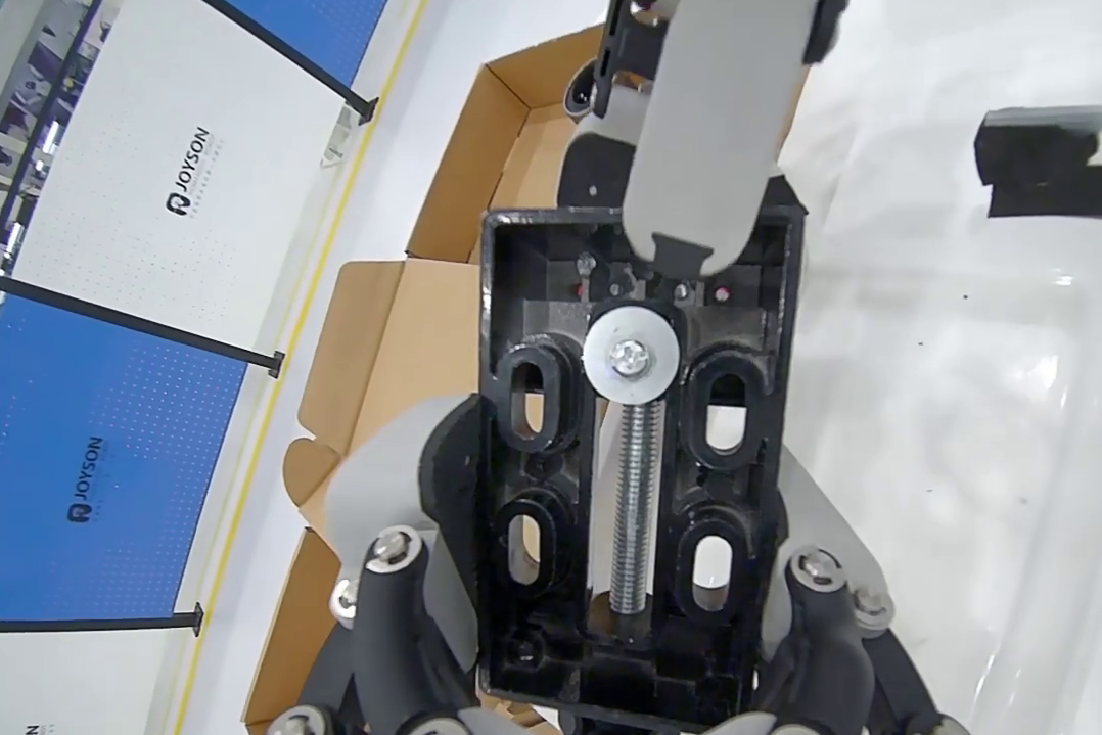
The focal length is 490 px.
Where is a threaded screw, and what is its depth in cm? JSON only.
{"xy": [630, 502], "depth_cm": 10.1}
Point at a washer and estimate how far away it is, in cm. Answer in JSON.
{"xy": [630, 360], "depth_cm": 9.6}
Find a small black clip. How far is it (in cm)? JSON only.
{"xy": [1059, 175], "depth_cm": 17.7}
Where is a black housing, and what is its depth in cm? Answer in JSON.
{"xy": [533, 461], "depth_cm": 10.6}
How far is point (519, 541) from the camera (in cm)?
10.7
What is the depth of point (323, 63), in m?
2.343
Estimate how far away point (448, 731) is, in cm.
6.1
